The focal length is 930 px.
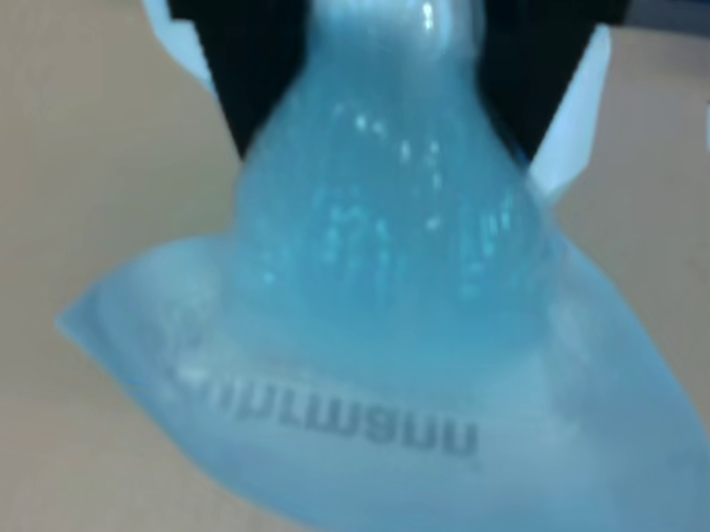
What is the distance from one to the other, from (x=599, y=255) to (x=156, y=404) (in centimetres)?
17.6

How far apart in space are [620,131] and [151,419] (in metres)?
0.22

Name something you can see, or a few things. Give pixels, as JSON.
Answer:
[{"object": "held packet", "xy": [418, 350]}]

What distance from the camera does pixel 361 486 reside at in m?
0.30

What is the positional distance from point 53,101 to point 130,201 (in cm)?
5.9

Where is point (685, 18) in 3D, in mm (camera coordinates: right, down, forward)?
(146, -110, 417)

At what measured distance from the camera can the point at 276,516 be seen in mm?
312

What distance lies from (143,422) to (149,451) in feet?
0.03

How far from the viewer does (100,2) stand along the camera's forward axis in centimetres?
40.6

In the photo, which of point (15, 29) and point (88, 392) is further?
point (15, 29)

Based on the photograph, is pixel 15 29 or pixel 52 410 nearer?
pixel 52 410

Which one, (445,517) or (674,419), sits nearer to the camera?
(445,517)

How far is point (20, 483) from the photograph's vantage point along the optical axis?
1.024 feet

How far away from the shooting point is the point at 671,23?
41.5 cm

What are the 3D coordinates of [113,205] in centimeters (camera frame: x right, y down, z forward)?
(-9.4, -2.3, 36.1)

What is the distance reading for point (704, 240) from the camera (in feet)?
1.20

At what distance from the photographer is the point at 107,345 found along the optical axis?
33.0 centimetres

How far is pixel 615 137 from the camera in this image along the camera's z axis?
0.39 meters
